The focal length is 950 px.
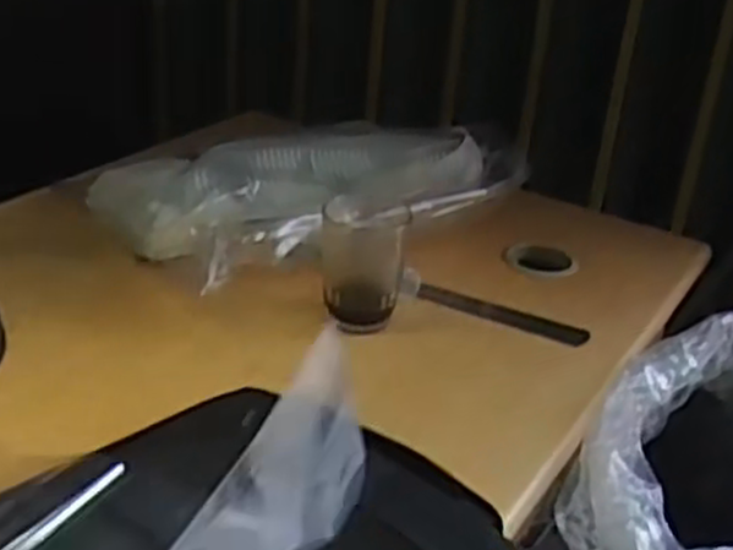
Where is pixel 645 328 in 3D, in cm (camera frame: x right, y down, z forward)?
(22.8, 4.4, 77.7)

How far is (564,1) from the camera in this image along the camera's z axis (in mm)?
1184

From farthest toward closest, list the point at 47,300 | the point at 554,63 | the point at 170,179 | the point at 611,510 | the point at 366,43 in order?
1. the point at 366,43
2. the point at 554,63
3. the point at 170,179
4. the point at 47,300
5. the point at 611,510

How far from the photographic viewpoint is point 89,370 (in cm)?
67.3

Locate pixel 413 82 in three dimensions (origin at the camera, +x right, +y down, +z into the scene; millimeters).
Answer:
(65, -270, 1330)

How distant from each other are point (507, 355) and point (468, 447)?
0.446 ft

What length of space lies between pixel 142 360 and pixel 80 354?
46 millimetres

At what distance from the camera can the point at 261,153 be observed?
87.4 centimetres

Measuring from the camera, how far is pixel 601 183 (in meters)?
1.247

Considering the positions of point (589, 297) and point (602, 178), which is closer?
point (589, 297)

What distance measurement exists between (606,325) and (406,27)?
66.5 centimetres

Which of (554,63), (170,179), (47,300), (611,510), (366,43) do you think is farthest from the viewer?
(366,43)

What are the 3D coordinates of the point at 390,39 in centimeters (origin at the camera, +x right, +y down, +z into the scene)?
(3.4, -32.9, 132.4)

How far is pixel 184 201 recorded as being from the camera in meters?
0.780

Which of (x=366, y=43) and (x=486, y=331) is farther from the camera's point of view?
(x=366, y=43)

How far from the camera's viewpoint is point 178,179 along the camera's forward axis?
819 millimetres

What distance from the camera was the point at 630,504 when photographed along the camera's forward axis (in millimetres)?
602

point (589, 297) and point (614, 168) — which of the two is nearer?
point (589, 297)

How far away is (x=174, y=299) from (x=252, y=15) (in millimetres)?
760

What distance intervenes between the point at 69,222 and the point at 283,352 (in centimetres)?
27.3

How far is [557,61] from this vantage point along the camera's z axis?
1216 millimetres

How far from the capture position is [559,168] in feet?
4.124

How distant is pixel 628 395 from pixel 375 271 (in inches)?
8.15
